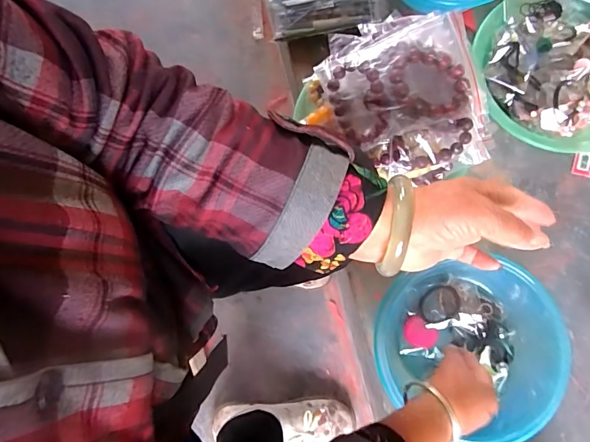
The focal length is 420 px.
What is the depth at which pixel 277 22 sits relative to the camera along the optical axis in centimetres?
63.3

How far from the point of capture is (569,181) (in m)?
0.60

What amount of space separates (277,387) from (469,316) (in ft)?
1.22

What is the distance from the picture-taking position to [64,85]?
225 mm

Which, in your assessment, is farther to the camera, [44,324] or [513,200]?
[513,200]

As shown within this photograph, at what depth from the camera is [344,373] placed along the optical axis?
77.6 cm

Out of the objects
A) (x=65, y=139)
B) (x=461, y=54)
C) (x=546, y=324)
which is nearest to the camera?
(x=65, y=139)

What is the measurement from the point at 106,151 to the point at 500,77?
514 millimetres

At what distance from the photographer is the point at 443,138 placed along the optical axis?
1.564 ft

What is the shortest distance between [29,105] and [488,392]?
46.6 centimetres

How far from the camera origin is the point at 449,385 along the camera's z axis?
1.353 ft

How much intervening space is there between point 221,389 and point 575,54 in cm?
76.3

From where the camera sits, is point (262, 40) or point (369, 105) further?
point (262, 40)

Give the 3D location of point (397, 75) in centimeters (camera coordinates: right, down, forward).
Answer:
(11.2, -16.0, 44.3)

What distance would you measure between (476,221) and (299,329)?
54.2 centimetres

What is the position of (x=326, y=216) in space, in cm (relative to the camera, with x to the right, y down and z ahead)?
(2.1, -0.4, 28.3)

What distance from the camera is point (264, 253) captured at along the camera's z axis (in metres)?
0.32

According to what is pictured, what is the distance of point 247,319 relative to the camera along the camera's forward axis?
780 millimetres

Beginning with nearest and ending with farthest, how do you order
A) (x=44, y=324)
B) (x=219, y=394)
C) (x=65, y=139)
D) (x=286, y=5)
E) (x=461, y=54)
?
(x=44, y=324) → (x=65, y=139) → (x=461, y=54) → (x=286, y=5) → (x=219, y=394)

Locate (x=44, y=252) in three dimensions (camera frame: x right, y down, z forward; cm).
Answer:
(-12.1, 1.4, 20.4)

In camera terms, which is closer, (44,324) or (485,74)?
(44,324)

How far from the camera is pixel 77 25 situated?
235mm

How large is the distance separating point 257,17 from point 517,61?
1.719ft
